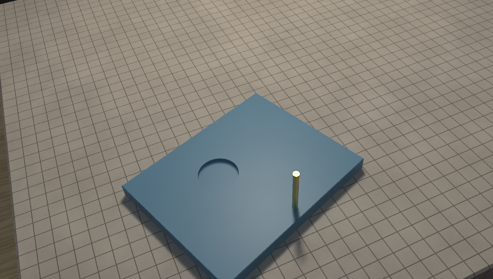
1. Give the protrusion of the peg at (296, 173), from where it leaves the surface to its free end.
4.1 centimetres
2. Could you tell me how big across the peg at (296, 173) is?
0.5 centimetres
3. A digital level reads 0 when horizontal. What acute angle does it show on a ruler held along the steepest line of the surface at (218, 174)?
0 degrees
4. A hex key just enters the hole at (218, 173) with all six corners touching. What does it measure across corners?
3.6 centimetres
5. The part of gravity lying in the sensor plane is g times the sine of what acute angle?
44 degrees
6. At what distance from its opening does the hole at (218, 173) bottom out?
0.4 centimetres
